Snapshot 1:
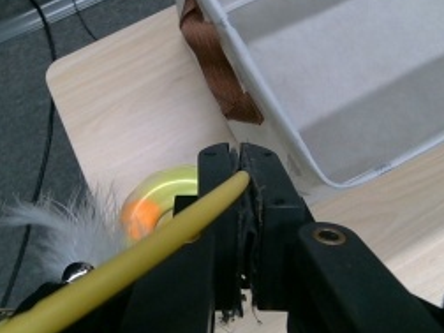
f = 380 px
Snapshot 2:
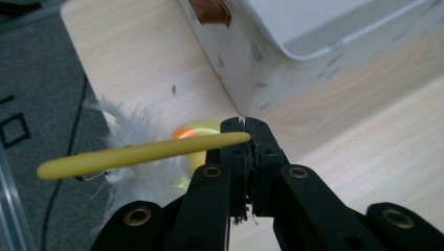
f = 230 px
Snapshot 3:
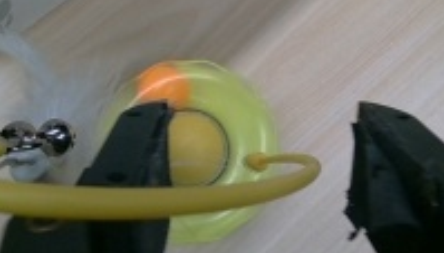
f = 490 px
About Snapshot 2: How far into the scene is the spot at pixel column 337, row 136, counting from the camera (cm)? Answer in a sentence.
It's about 35.5 centimeters away.

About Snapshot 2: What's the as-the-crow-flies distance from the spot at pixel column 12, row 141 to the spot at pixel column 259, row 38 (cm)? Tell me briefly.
Just about 117.7 centimeters.

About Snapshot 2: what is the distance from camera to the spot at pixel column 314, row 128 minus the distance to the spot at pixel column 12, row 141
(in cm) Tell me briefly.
Close to -57.7 centimeters.

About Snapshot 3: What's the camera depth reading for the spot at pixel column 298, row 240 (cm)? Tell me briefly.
Depth: 27.7 centimeters.

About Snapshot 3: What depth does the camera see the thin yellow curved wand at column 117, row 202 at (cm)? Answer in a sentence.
Its depth is about 7.2 centimeters.

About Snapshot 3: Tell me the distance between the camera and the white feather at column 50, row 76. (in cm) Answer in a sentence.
I'd estimate 27.4 centimeters.

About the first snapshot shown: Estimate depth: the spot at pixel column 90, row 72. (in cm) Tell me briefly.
Somewhere near 48.6 centimeters.

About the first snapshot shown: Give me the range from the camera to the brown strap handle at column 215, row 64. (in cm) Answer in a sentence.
The depth is 30.6 centimeters.

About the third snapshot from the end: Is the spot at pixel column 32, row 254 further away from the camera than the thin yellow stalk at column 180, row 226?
Yes.

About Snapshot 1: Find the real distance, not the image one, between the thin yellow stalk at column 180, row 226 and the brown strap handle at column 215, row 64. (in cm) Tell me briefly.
approx 25.2 centimeters

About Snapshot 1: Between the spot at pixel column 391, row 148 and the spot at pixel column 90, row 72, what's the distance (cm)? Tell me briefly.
Straight line: 38.1 centimeters.

